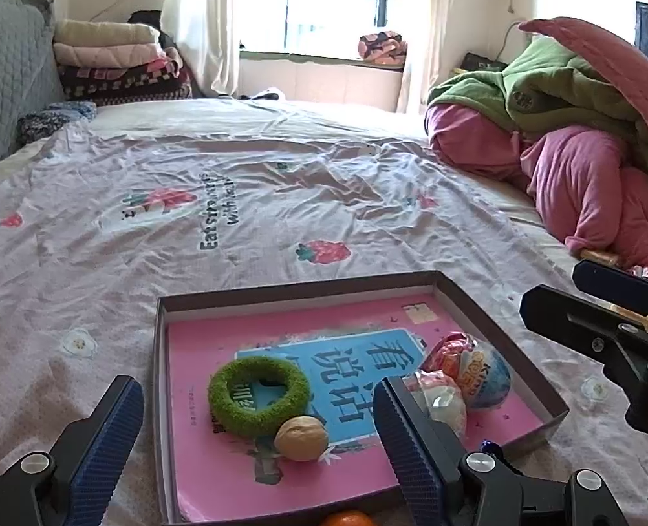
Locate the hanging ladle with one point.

no hanging ladle in this image

Out of point (58, 363) and the shallow dark-rimmed cardboard tray at (389, 324), which is closer in?

point (58, 363)

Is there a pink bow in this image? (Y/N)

N

At which pixel can you see a tan walnut, and how far away, in cm?

(299, 438), 23.6 cm

